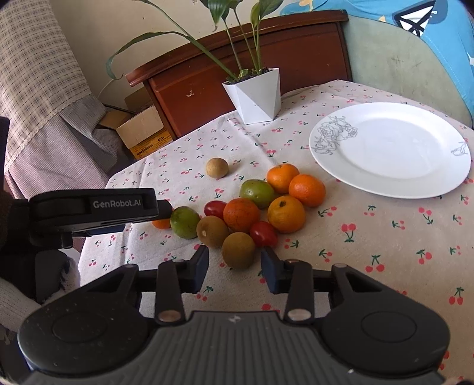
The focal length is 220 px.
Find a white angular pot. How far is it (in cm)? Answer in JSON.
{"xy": [255, 98], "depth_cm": 33.7}
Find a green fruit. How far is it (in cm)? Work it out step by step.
Pixel: (185, 219)
Opposite edges: (181, 237), (187, 206)
Span in pixels = √((187 − 181)² + (237 − 206)²) = 32 px
True span ≈ 3.0 cm
Depth = focal length × true span ÷ span in pixels = 220 × 3.0 ÷ 32 = 20.6 cm
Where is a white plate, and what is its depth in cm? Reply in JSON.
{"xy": [395, 150], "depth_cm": 19.3}
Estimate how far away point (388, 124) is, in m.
0.23
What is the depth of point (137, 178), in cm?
36.9
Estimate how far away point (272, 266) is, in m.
0.10
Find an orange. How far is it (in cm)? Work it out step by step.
Pixel: (287, 215)
Opposite edges: (267, 214), (305, 214)
Span in pixels = 305 − 267 = 38 px
True span ≈ 3.0 cm
Depth = focal length × true span ÷ span in pixels = 220 × 3.0 ÷ 38 = 17.4 cm
